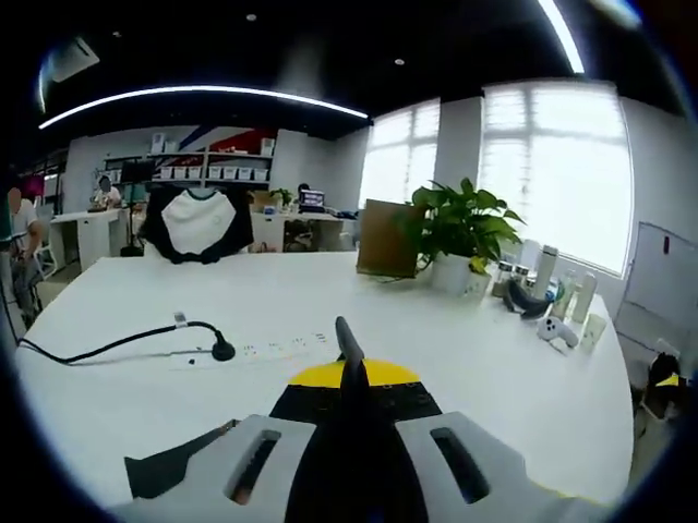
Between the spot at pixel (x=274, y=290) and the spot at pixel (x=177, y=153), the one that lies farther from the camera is the spot at pixel (x=177, y=153).
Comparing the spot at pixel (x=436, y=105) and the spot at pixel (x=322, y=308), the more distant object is the spot at pixel (x=436, y=105).
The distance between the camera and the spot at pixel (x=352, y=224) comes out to 3.18 metres.
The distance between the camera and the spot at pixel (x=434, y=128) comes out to 2.63 metres.
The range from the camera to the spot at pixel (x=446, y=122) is 2.40 metres.
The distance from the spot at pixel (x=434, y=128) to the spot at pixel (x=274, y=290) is 3.06 metres.
